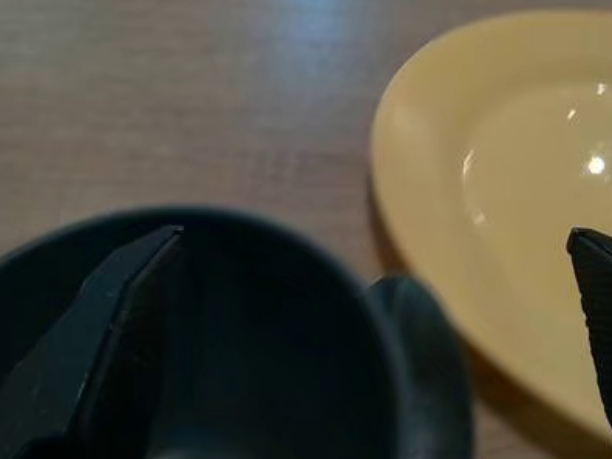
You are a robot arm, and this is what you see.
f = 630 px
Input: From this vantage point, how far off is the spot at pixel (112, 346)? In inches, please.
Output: 3.0 inches
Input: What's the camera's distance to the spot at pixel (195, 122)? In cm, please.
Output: 23.6 centimetres
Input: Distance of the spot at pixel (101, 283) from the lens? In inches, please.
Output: 3.4 inches
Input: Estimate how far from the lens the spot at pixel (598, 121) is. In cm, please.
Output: 23.1 centimetres
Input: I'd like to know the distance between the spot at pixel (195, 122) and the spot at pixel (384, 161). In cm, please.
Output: 7.5 centimetres
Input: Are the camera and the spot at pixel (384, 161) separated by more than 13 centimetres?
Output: yes
